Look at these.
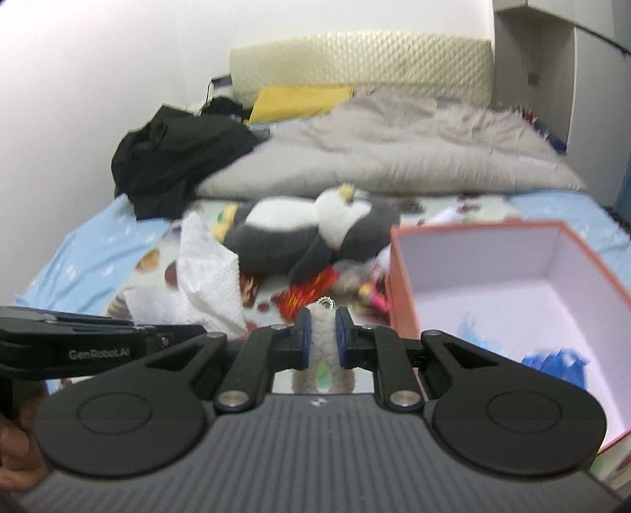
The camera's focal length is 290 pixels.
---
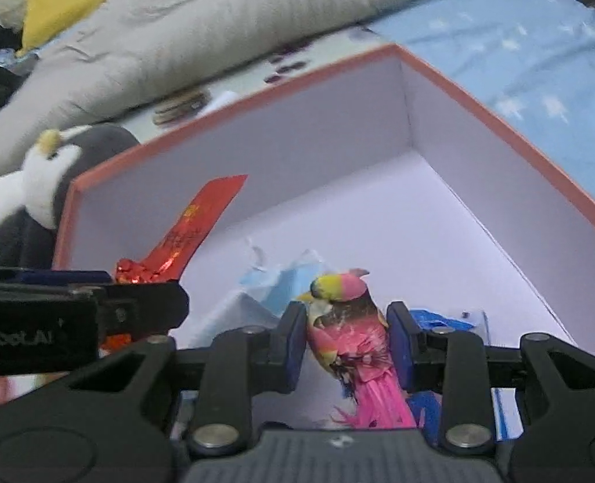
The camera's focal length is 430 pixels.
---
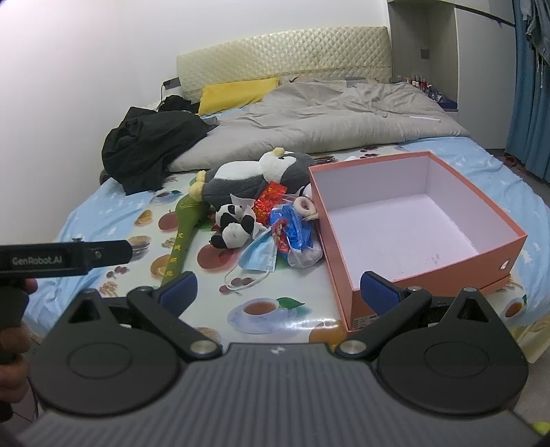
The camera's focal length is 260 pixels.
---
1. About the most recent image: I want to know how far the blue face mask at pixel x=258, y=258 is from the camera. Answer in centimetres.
47.3 cm
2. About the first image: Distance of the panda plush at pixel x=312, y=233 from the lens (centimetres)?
46.2 cm
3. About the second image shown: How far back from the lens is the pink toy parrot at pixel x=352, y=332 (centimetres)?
13.6 cm
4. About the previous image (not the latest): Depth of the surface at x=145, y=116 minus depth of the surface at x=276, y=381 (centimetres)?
51.4 cm
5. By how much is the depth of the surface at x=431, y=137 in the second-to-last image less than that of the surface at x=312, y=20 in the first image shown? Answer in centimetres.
120.1 cm
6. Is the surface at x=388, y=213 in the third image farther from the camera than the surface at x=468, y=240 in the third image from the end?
yes
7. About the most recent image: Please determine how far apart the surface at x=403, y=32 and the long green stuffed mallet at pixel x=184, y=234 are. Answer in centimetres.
224.7 cm
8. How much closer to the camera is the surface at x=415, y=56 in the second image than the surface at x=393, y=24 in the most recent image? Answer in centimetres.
122.6 cm
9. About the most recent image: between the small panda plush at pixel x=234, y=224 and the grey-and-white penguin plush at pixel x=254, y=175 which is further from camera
the grey-and-white penguin plush
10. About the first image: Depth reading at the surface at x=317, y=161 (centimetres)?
75.2 cm
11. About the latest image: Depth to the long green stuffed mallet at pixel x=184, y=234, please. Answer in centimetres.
55.4 cm
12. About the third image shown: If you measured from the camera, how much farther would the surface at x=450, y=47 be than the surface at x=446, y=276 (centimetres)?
105.2 cm
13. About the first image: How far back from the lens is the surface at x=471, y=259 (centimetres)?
40.0 cm
